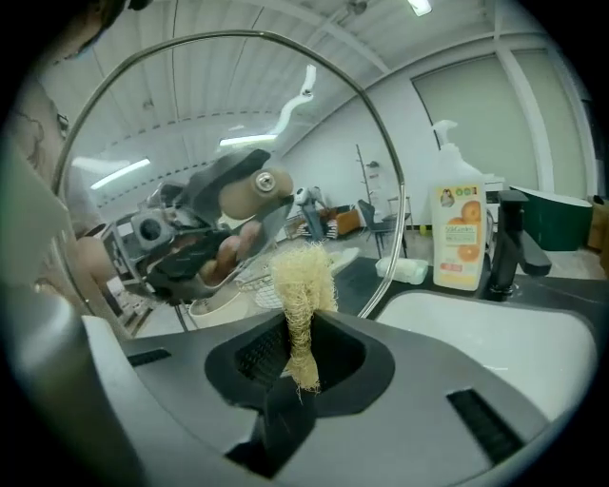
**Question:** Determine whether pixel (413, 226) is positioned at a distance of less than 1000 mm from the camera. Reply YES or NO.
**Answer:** NO

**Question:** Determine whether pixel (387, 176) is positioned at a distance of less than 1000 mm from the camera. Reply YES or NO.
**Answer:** NO

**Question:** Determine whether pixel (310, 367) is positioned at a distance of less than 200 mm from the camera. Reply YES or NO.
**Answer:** YES

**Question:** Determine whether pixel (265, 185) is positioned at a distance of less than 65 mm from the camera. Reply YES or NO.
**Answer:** NO

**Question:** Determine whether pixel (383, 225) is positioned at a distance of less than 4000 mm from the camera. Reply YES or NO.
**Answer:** YES

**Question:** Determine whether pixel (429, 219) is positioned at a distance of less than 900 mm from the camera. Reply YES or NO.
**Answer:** NO

